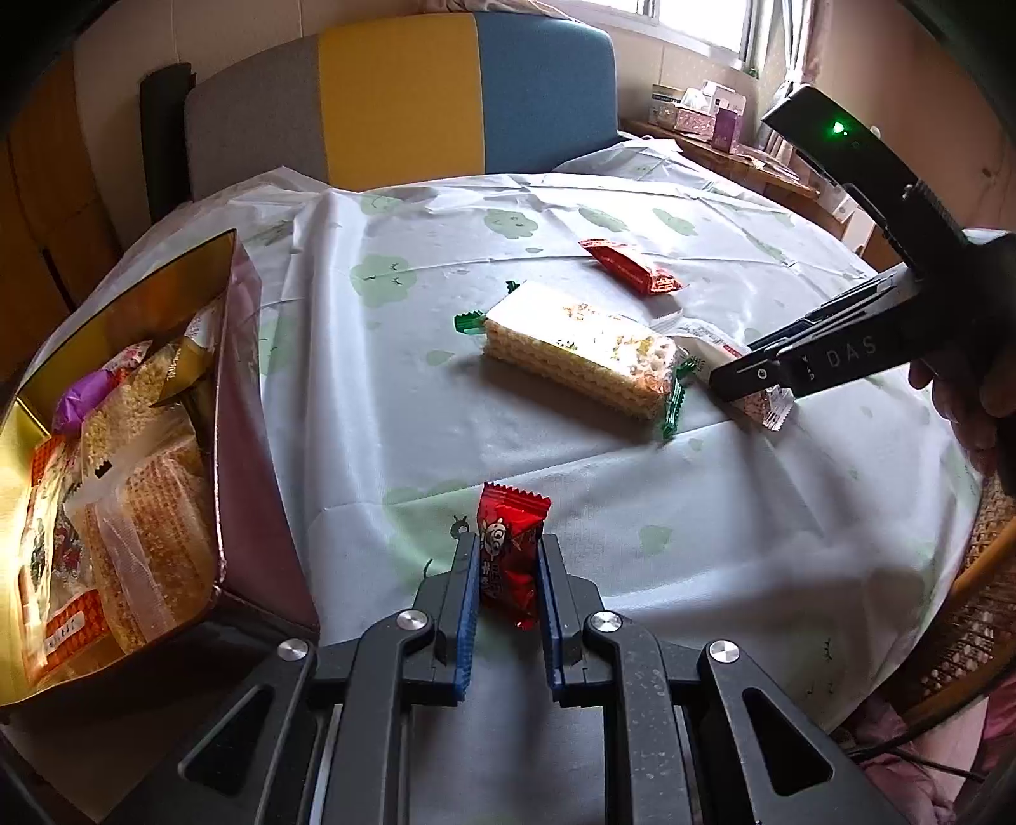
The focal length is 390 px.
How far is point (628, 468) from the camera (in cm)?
15.0
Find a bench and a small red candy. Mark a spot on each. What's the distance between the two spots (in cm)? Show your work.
Bench: at (762, 540), depth ≈ 13.0 cm
Small red candy: at (512, 546), depth ≈ 11.2 cm
Gap across the image ≈ 10.3 cm
Depth gap = 13.0 - 11.2 = 1.8 cm
Distance = √(gap across the image² + depth gap²) = √(10.3² + 1.8²) = 10.5 cm
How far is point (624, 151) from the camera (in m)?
0.717
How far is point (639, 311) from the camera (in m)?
0.221
